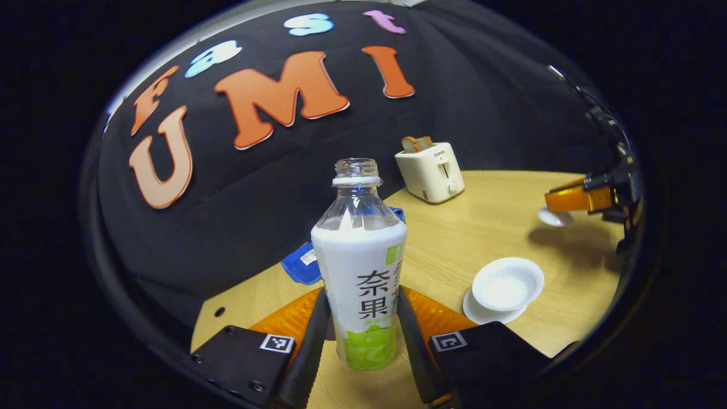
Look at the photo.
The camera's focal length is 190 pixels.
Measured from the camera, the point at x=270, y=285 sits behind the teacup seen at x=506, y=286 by 0.275 meters.
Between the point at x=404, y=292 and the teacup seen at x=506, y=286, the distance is 0.153 meters.
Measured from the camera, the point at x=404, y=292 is 0.119 meters away.
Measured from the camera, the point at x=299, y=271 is 0.420 meters away.
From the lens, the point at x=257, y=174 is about 0.477 meters away.
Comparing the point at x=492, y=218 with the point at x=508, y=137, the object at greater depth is the point at x=508, y=137.
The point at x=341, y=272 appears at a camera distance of 0.092 meters.
